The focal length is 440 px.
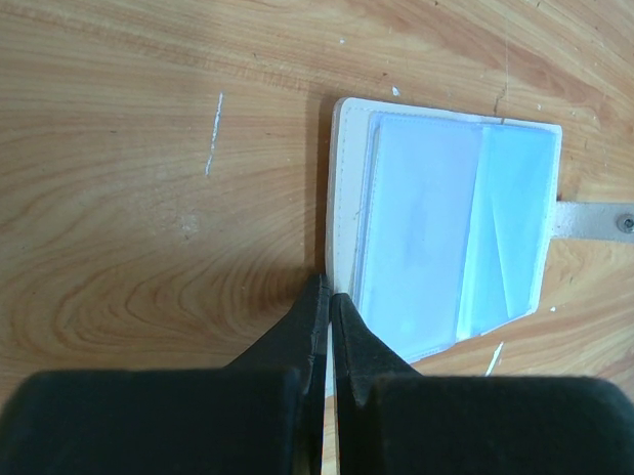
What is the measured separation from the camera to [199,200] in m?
0.121

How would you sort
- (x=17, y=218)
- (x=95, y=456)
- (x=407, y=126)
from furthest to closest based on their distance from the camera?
1. (x=407, y=126)
2. (x=17, y=218)
3. (x=95, y=456)

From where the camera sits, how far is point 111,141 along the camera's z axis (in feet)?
0.348

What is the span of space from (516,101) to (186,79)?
0.159m

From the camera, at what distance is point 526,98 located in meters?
0.209

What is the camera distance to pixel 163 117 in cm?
11.2

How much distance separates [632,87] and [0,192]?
1.141ft

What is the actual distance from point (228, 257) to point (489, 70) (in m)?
0.139

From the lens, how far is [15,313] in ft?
0.330

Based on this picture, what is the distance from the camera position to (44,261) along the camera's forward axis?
0.102 metres

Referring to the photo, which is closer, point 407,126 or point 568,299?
point 407,126

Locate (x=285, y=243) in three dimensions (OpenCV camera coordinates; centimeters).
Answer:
(-1.0, 0.2, 14.1)

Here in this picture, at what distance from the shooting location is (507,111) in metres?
0.202

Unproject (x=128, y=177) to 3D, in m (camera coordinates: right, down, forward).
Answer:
(-0.046, -0.015, 0.110)

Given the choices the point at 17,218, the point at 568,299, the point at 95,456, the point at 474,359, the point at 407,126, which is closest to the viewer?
the point at 95,456

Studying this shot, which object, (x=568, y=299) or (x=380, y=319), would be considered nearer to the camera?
(x=380, y=319)

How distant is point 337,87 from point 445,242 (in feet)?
0.257

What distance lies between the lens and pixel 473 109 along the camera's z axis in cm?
18.6

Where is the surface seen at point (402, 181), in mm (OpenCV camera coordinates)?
(31, -20, 159)

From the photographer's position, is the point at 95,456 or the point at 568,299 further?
the point at 568,299

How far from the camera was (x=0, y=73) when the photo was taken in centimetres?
9.2

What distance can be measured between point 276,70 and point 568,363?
29.9 centimetres

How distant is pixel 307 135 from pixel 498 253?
119 millimetres
